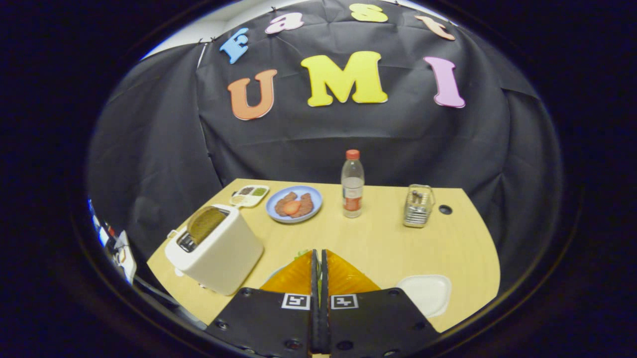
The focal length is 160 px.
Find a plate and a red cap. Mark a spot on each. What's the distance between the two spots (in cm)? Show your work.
Plate: at (301, 189), depth ≈ 64.8 cm
Red cap: at (352, 154), depth ≈ 40.1 cm
Offset across the image ≈ 19.9 cm
Depth offset = 64.8 - 40.1 = 24.7 cm
Total distance = sqrt(offset across the image^2 + depth offset^2) = sqrt(19.9^2 + 24.7^2) = 31.7 cm
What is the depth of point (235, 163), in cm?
90.2
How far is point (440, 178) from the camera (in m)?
0.666
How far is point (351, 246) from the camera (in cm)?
38.9
